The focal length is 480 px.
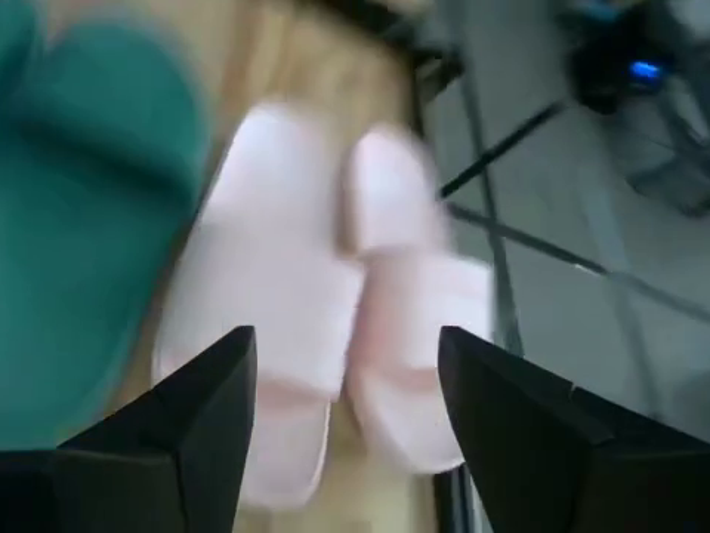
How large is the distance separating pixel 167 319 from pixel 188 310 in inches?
0.49

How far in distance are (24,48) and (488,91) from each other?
2.595 meters

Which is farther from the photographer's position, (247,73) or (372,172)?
(247,73)

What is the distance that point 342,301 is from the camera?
9.90 inches

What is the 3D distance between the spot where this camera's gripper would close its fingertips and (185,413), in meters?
0.052

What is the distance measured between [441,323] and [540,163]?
2.477 metres

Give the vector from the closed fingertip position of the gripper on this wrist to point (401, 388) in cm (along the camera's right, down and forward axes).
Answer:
(2.6, 5.3, 17.5)

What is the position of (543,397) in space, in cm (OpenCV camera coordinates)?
(2.9, 2.0, 7.7)

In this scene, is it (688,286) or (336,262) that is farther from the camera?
(688,286)

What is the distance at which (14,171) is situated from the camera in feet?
0.681

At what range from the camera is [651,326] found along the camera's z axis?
248.2 cm

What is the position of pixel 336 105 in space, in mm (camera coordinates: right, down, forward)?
(-19, -156, 468)

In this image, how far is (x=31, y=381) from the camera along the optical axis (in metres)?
0.181

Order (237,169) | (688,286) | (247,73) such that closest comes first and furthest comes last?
1. (237,169)
2. (247,73)
3. (688,286)

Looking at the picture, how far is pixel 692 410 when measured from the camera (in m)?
2.390

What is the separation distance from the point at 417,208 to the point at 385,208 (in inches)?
1.49

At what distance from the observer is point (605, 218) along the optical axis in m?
2.668

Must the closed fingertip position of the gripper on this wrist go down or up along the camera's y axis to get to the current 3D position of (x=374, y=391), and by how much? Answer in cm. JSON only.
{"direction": "down", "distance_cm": 5.3}

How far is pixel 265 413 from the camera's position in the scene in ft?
0.787

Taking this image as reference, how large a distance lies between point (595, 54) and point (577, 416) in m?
3.710

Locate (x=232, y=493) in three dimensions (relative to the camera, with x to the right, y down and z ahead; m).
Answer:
(-0.021, 0.040, 0.082)

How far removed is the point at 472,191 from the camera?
210.7cm

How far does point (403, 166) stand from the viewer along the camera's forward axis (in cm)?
35.9

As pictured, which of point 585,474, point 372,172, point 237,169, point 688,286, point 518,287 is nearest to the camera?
point 585,474

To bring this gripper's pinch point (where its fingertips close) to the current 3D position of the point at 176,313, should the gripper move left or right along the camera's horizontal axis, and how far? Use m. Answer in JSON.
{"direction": "left", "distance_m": 0.083}

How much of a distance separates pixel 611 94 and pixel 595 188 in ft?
2.626
